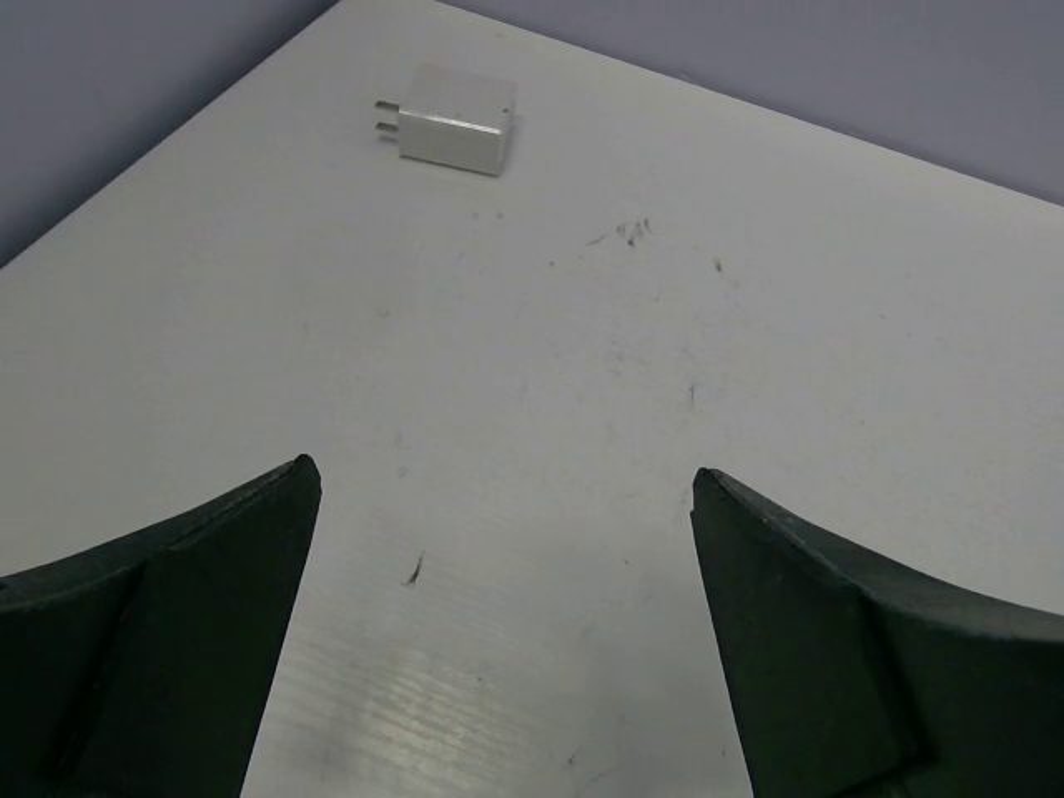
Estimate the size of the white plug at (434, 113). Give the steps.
True span ≈ 7.4 cm
Opposite edges: (378, 102), (511, 130)
Span in the image = √((511 - 378)² + (130 - 102)²) = 136 px
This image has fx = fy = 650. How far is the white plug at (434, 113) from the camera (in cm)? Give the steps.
Depth = focal length · true span / span in the image = 650 · 7.4 / 136 = 35.4 cm
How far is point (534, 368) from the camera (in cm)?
28.9
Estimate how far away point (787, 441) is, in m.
0.286
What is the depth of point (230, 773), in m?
0.109
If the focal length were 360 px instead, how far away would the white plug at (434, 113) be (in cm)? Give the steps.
Depth = focal length · true span / span in the image = 360 · 7.4 / 136 = 19.6 cm
